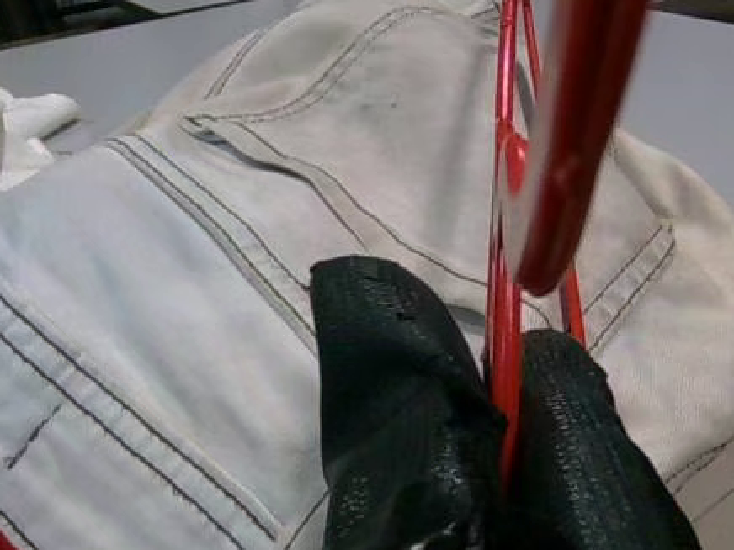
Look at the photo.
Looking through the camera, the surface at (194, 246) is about 17.6 centimeters away.
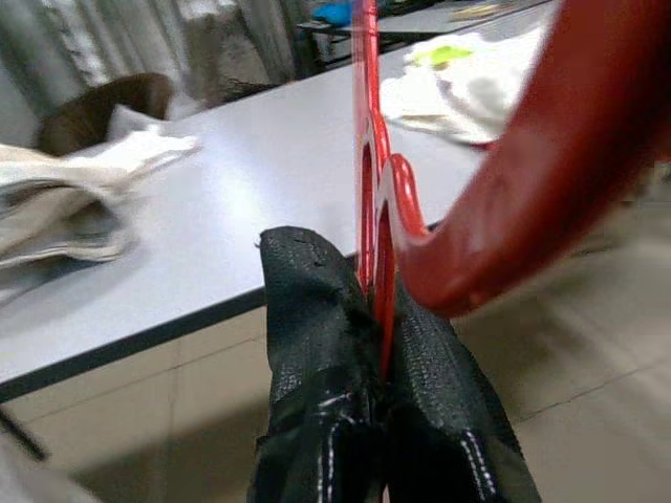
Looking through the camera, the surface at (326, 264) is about 7.9 centimeters away.
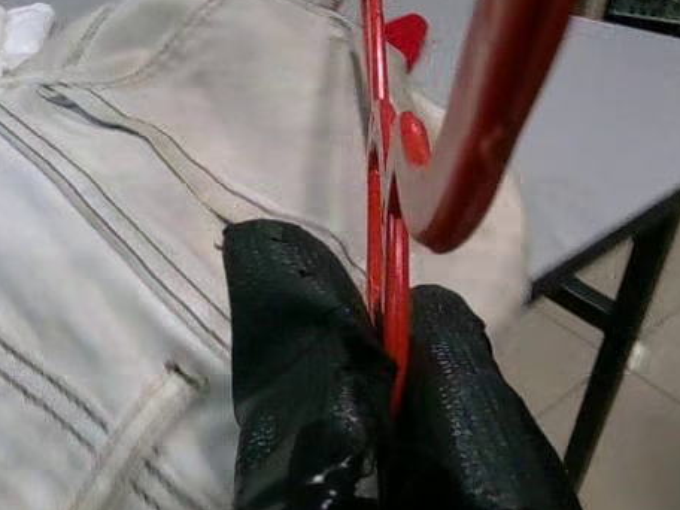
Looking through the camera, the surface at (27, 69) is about 32.3 centimeters away.
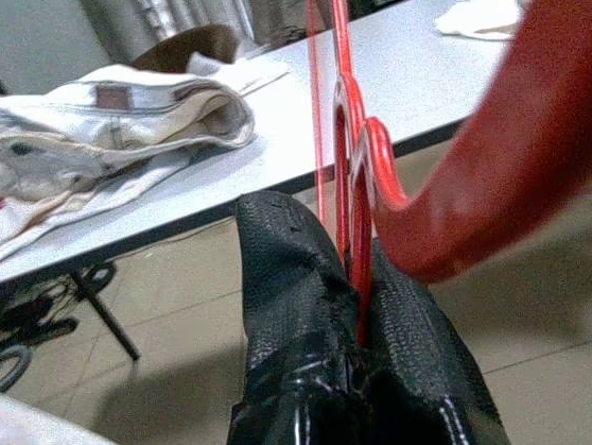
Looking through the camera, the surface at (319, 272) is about 7.0 centimeters away.
